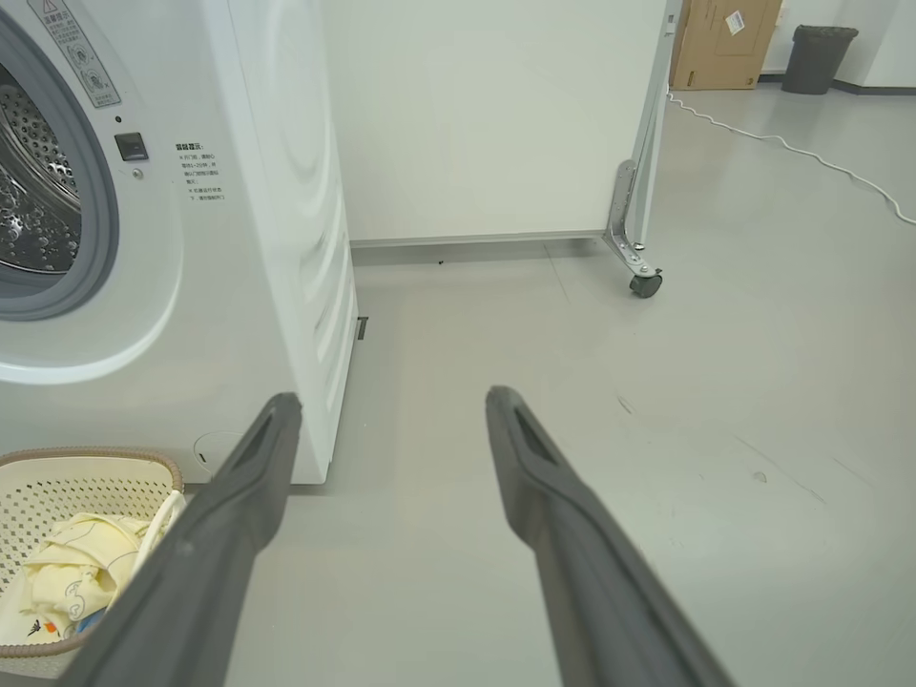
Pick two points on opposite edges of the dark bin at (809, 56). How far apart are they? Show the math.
Real size: about 23.8 cm
Edge pixels: (791, 52), (839, 64)
Apparent size = sqrt((839 - 791)^2 + (64 - 52)^2) = 49 px
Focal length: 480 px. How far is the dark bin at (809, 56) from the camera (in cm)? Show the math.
Distance from the camera = focal length * real size / apparent size = 480 * 23.8 / 49 = 233.1 cm
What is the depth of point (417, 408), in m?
0.759
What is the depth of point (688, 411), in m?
0.709
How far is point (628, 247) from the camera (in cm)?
101.2
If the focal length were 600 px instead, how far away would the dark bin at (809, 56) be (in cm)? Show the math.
Distance from the camera = focal length * real size / apparent size = 600 * 23.8 / 49 = 291.4 cm
